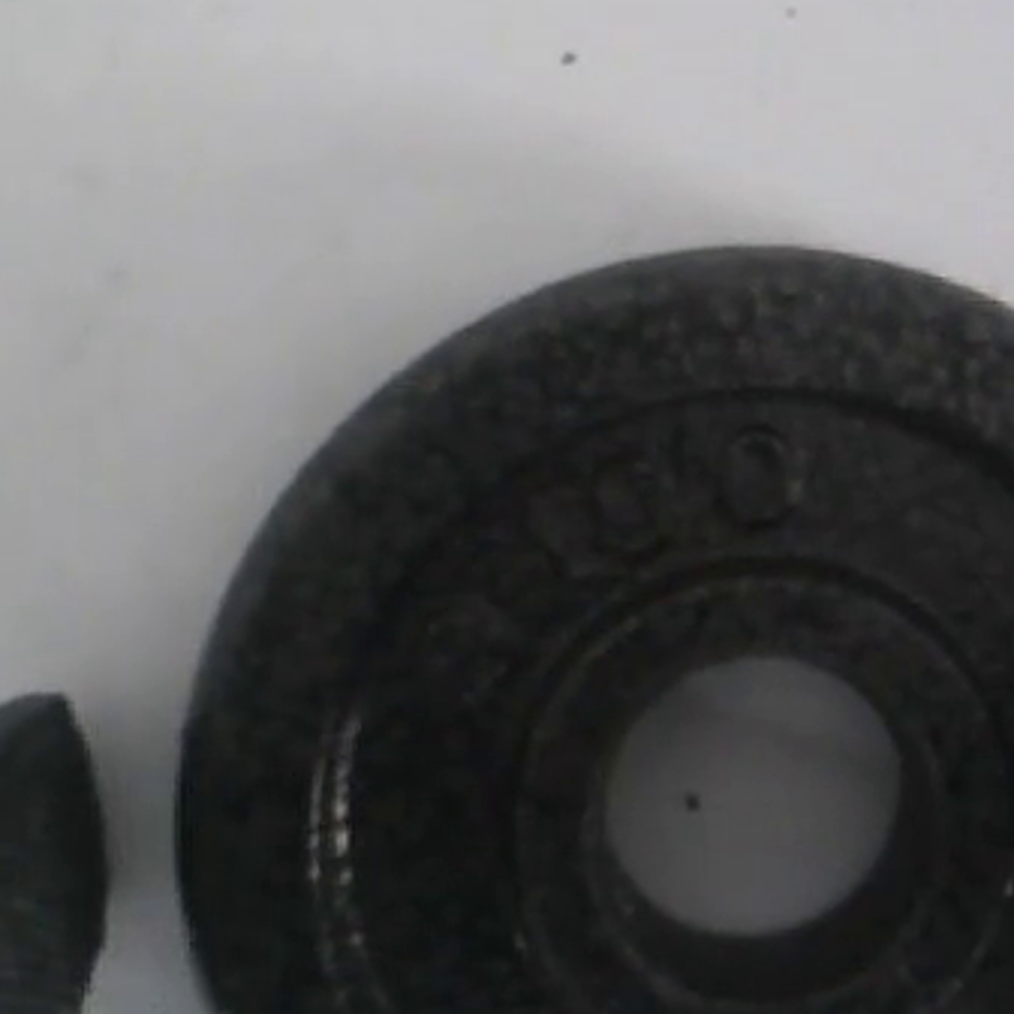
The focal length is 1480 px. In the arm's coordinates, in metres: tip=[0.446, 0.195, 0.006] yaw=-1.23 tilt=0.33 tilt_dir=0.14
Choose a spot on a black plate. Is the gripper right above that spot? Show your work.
Black plate: at (735, 473)
Spot straight below the gripper: (713, 786)
Error right in the picture ~ -0.001 m
Error up in the picture ~ 0.028 m
Picture right, in the arm's axes = (cos(yaw), sin(yaw)) = (cos(-1.23), sin(-1.23)) = (0.334, -0.942)
Picture up, in the arm's axes = (-sin(yaw), cos(yaw)) = (0.942, 0.334)
Move = error right * picture right + error up * picture up = -0.001 * (0.334, -0.942) + 0.028 * (0.942, 0.334) = (0.026, 0.010) m
New position = tip + move = (0.446, 0.195) + (0.026, 0.010) = (0.472, 0.205) m
Distance to move = sqrt(0.026**2 + 0.010**2) = 0.028 m
Lined up (within 0.02 m)? 0.028 >= 0.02, so no
